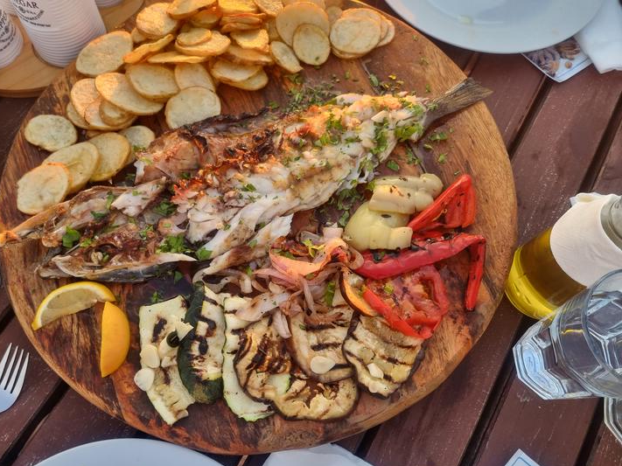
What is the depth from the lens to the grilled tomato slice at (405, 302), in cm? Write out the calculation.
Opposite edges: (362, 296), (447, 296)
Physical span across the view ≈ 7.5 cm
Apparent span = 447 − 362 = 85 px
Focal length ≈ 480 px
Distance from the camera = focal length × physical span ÷ apparent span = 480 × 7.5 ÷ 85 = 42.4 cm
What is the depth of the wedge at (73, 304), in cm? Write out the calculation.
Opposite edges: (31, 323), (113, 293)
Physical span across the view ≈ 7.6 cm
Apparent span = √((113 − 31)² + (323 − 293)²) = 87 px
Distance from the camera = focal length × physical span ÷ apparent span = 480 × 7.6 ÷ 87 = 41.9 cm
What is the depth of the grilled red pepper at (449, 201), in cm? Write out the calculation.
Opposite edges: (413, 232), (472, 180)
Physical span across the view ≈ 7.2 cm
Apparent span = √((472 − 413)² + (232 − 180)²) = 79 px
Distance from the camera = focal length × physical span ÷ apparent span = 480 × 7.2 ÷ 79 = 43.7 cm
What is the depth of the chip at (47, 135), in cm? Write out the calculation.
Opposite edges: (23, 133), (77, 133)
Physical span across the view ≈ 5.6 cm
Apparent span = 77 − 23 = 54 px
Distance from the camera = focal length × physical span ÷ apparent span = 480 × 5.6 ÷ 54 = 49.8 cm
